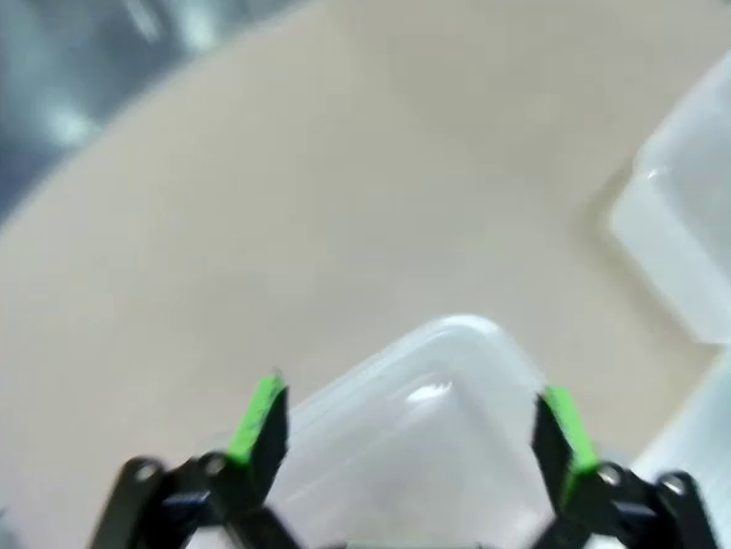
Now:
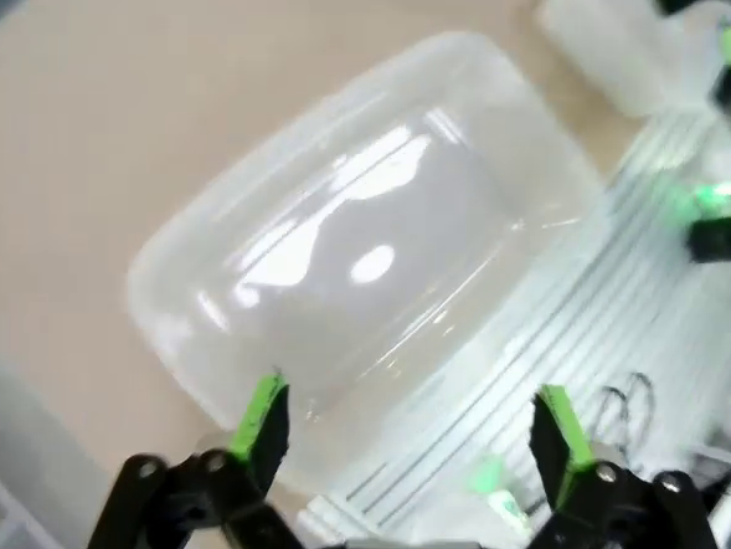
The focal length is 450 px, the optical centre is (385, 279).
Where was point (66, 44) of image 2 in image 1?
[78, 252]
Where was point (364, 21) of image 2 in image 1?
[377, 253]
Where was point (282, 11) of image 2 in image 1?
[285, 241]
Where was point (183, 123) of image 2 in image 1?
[179, 369]
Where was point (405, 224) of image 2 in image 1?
[404, 502]
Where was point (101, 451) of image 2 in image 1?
out of view
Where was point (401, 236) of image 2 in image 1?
[398, 515]
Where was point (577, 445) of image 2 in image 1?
on the gripper
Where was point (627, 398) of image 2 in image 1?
out of view
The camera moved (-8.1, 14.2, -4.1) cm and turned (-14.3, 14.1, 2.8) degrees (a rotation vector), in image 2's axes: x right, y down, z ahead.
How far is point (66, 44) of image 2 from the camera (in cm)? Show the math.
Same point in image 1: (78, 252)
Lens distortion: too large to triangulate
Depth by eye ≈ 32.2 cm
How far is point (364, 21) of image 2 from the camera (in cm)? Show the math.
Same point in image 1: (377, 253)
Lens distortion: too large to triangulate
Depth by eye ≈ 39.4 cm
